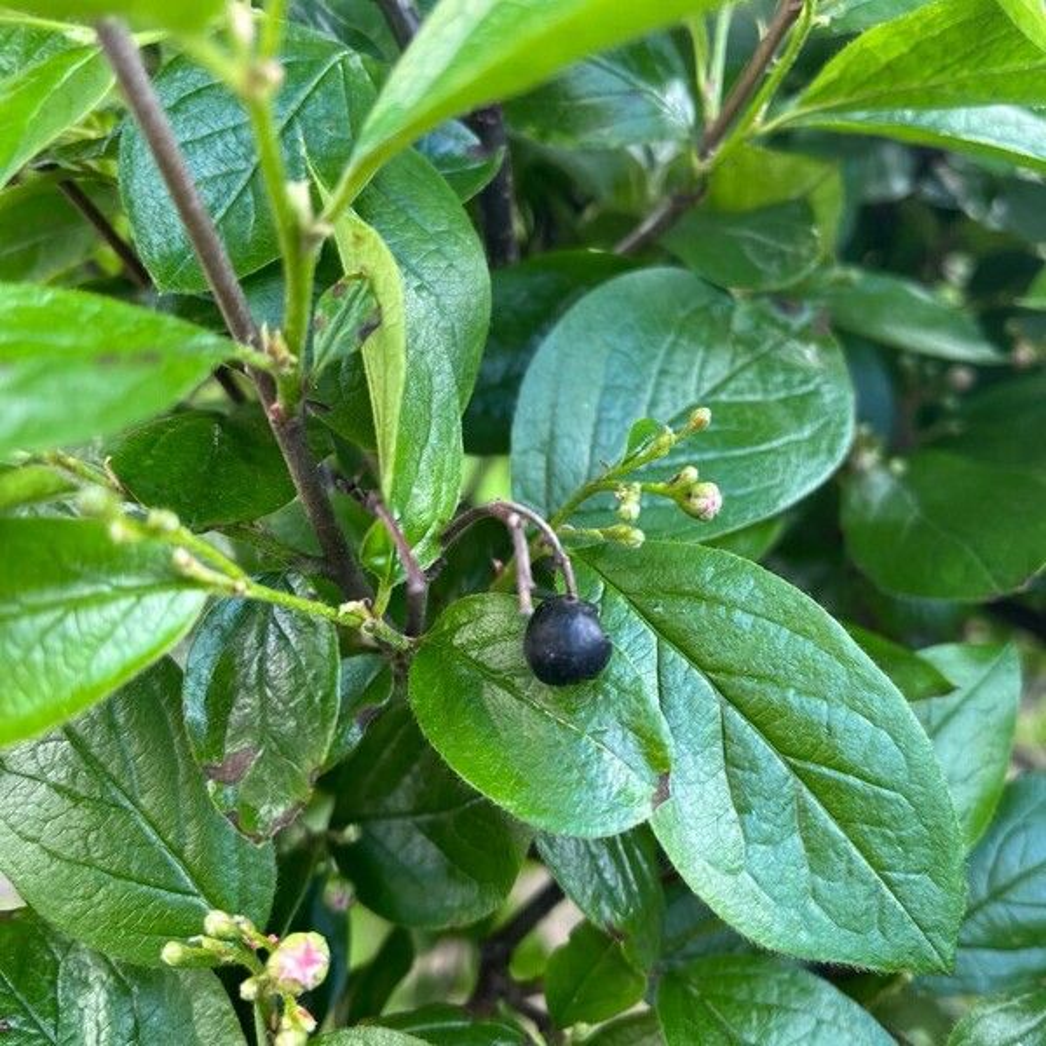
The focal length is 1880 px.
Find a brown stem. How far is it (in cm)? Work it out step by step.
Position in the image: (229, 297)
Edges: (108, 20), (359, 595)
Size in the image = sqrt((359 - 108)^2 + (595 - 20)^2) = 627 px
True size ≈ 5.6 cm
Depth = focal length * true size / size in the image = 1880 * 5.6 / 627 = 16.8 cm
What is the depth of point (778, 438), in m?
0.240
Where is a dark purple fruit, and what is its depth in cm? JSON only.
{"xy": [565, 642], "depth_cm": 18.3}
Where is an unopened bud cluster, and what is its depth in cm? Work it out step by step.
Position in the image: (265, 977)
Edges: (168, 942), (309, 991)
Size in the image = sqrt((309 - 168)^2 + (991 - 942)^2) = 149 px
True size ≈ 1.5 cm
Depth = focal length * true size / size in the image = 1880 * 1.5 / 149 = 18.9 cm
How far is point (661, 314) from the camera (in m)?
0.248
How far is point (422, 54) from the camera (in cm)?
16.5
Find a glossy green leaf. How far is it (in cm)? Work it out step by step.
Position in the image: (785, 762)
Edges: (649, 543), (917, 968)
Size in the image = sqrt((917 - 649)^2 + (968 - 543)^2) = 502 px
True size ≈ 5.3 cm
Depth = focal length * true size / size in the image = 1880 * 5.3 / 502 = 19.8 cm
